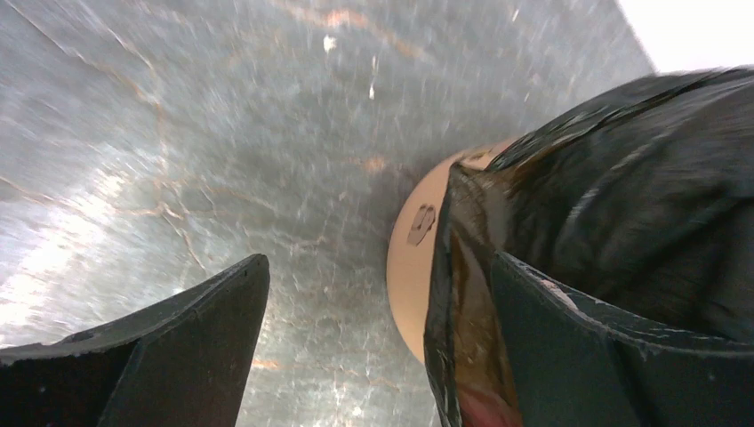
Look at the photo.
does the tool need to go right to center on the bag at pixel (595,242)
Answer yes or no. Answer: yes
